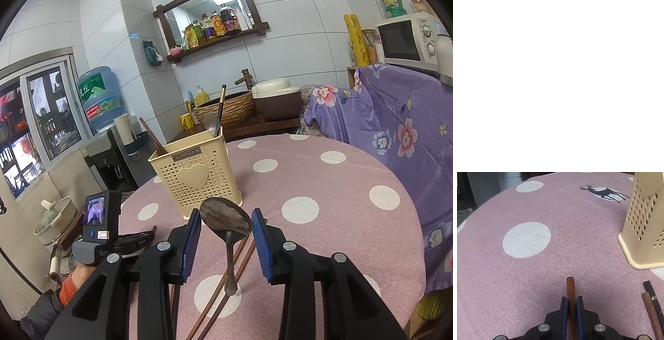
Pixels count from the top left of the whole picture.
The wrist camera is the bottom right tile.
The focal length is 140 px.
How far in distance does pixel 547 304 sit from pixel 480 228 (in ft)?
0.600

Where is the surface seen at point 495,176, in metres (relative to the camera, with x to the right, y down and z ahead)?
(-0.412, -0.496, 0.712)

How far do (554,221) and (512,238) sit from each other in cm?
6.8

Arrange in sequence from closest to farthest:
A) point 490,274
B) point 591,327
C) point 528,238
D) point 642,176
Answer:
point 591,327 → point 642,176 → point 490,274 → point 528,238

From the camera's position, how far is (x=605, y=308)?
122mm

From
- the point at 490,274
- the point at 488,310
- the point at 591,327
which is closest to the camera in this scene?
the point at 591,327

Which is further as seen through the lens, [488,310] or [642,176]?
[488,310]

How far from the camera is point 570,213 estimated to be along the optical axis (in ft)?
0.740

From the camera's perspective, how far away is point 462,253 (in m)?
0.181

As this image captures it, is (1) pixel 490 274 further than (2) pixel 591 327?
Yes

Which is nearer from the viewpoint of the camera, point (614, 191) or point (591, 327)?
point (591, 327)

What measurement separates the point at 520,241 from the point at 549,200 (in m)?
0.117

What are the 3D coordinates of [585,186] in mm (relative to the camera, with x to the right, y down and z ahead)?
(55, -165, 302)

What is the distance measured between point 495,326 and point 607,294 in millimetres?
116

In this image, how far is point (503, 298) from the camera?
0.440ft

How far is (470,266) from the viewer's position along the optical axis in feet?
0.537

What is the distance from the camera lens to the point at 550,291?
0.138 metres

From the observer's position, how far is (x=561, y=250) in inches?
6.77

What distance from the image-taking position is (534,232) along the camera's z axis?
0.196m

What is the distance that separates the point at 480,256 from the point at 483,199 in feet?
2.258

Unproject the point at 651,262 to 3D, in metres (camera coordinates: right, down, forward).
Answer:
(0.108, 0.006, 0.143)

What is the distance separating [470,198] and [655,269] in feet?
2.643

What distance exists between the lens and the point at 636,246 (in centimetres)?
13.8
